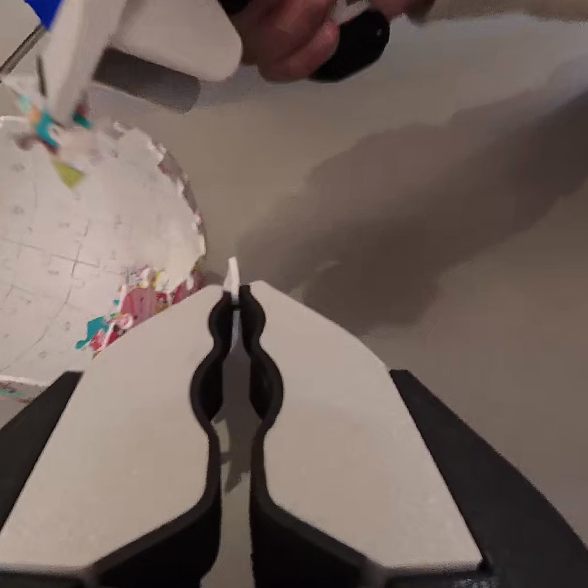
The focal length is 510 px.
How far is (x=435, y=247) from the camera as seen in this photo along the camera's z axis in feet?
0.863

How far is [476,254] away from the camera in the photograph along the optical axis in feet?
0.839

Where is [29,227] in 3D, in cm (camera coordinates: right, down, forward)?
(-12.1, -3.0, 22.0)

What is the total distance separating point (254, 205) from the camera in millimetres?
311

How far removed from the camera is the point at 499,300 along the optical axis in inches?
9.39

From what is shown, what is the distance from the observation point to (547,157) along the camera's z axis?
0.284m

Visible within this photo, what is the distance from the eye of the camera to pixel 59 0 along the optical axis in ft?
1.506

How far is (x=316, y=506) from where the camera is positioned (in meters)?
0.069

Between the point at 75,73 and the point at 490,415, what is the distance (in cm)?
19.5

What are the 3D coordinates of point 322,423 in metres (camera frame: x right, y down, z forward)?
(0.004, 0.022, 0.083)

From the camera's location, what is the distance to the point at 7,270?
0.212 metres

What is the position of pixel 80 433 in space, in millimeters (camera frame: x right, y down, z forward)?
(-35, 23, 77)

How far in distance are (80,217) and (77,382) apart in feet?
0.520

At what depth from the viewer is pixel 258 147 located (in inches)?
13.55

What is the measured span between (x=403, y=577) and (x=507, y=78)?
332 mm

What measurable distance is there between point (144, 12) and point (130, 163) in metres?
0.063
